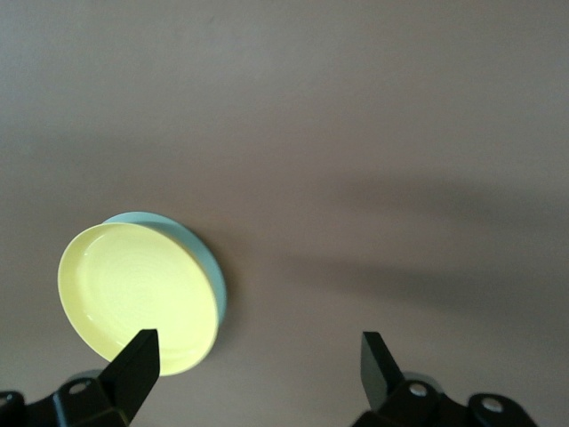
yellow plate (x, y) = x=133, y=294
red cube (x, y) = Red cube not visible.
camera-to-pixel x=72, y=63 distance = 33.8 centimetres.
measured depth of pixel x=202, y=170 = 34.3 centimetres.
